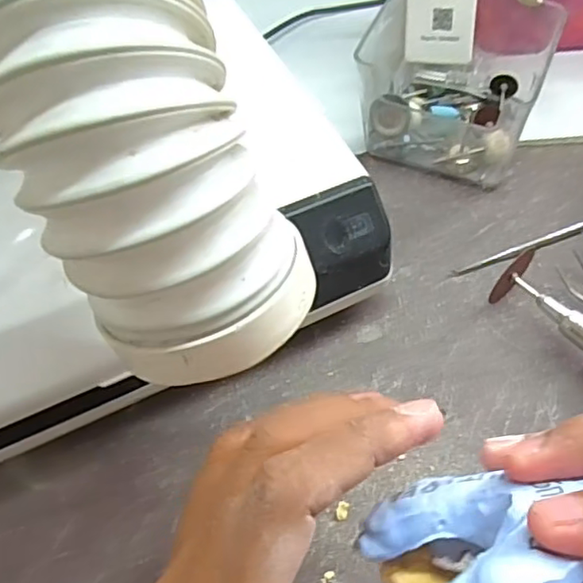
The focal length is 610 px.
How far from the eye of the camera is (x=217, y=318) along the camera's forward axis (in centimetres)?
16.1

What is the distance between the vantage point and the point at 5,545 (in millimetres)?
254

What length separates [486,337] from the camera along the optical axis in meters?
0.293

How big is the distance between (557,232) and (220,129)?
236mm

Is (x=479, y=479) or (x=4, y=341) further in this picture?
(x=4, y=341)

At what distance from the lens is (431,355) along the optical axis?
0.290 m

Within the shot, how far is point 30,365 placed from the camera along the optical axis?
0.794ft

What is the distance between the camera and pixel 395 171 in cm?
36.7

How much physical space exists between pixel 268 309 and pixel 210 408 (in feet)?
0.421

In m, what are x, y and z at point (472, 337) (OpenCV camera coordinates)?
(0.092, 0.024, 0.293)

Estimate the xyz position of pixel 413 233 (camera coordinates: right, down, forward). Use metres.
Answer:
(0.070, -0.031, 0.337)

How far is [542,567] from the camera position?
10.9 cm

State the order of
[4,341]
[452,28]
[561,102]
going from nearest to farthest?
1. [4,341]
2. [452,28]
3. [561,102]

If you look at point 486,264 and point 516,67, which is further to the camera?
point 516,67

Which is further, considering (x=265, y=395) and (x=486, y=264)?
(x=486, y=264)

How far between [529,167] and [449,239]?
0.240ft

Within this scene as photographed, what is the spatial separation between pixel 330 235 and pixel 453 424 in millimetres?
102

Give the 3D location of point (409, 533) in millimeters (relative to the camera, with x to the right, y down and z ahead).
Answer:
(32, 66, 153)

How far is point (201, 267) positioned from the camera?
0.502 feet

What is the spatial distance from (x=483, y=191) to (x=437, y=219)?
0.118 ft

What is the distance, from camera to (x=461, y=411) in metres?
0.271

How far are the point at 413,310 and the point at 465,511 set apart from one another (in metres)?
0.163

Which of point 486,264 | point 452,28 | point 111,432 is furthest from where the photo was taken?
point 452,28
